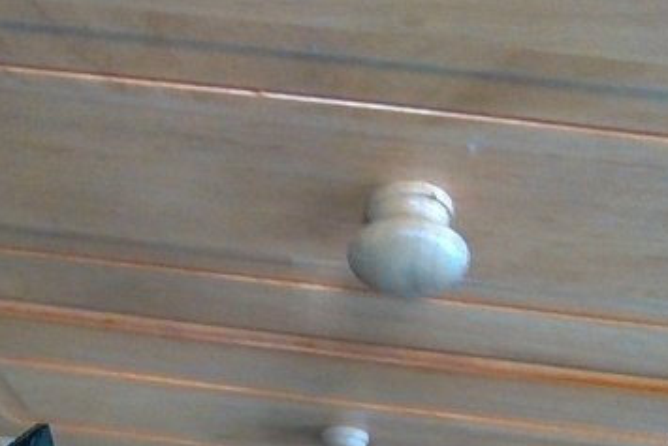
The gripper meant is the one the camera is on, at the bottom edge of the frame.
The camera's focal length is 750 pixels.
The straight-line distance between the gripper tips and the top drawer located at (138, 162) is 9 cm.
